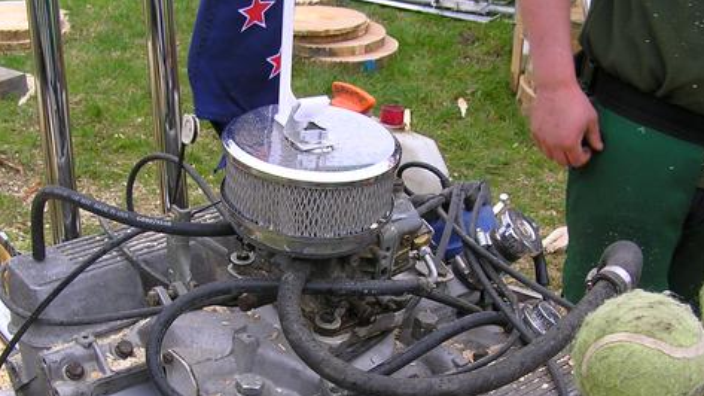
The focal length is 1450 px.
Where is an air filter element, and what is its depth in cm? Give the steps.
Location: (310, 182)
Edge pixels: (224, 180), (393, 182)
Apparent size = √((393 - 224)² + (182 - 180)²) = 169 px
Actual size ≈ 21.5 cm
Distance = focal length × actual size / apparent size = 1450 × 21.5 / 169 = 184.5 cm
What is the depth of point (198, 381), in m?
1.921
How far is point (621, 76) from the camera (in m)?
2.316
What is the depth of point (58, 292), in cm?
204.0
